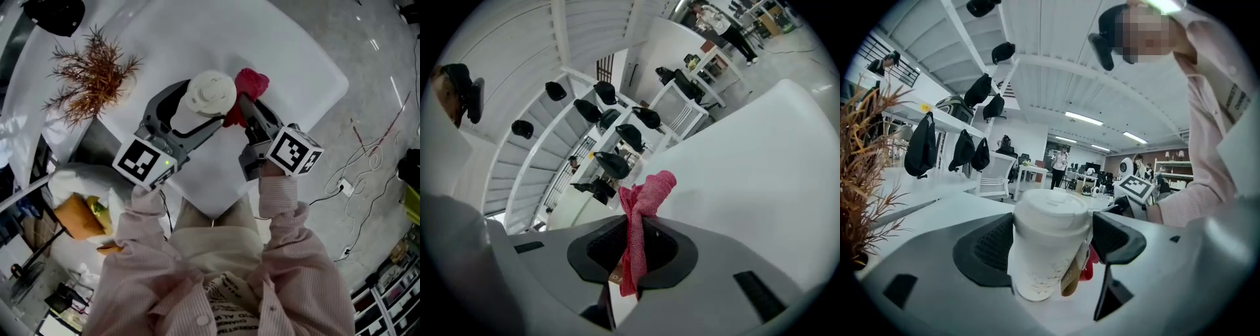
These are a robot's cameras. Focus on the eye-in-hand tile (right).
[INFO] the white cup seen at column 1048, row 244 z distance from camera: 0.07 m
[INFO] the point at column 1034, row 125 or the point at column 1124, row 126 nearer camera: the point at column 1124, row 126
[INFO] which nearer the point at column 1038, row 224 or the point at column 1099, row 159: the point at column 1038, row 224
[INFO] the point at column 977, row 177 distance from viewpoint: 0.77 m
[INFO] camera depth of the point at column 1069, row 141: 5.15 m
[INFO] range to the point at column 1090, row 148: 5.37 m
